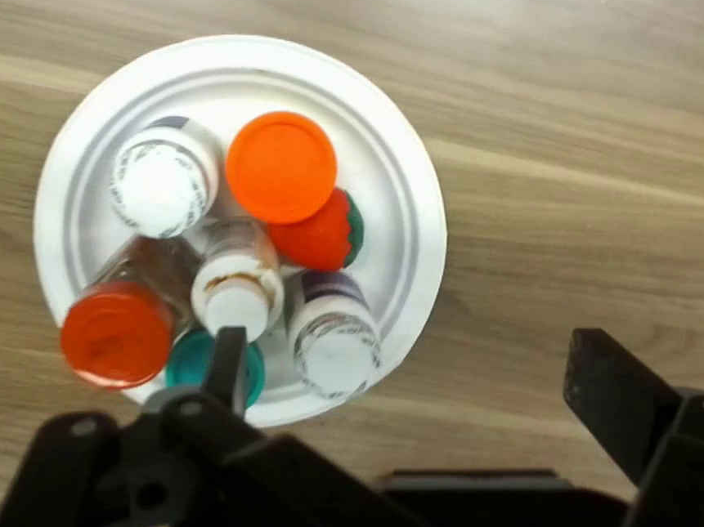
Suppose the image is mirrored so that its top and bottom trade places. Is the white plate at pixel x=218, y=79 then on the left or right side?
A: left B: right
Answer: A: left
Should a person facing the camera turn right to look at the white plate at pixel x=218, y=79?
A: yes B: no
Answer: A: yes
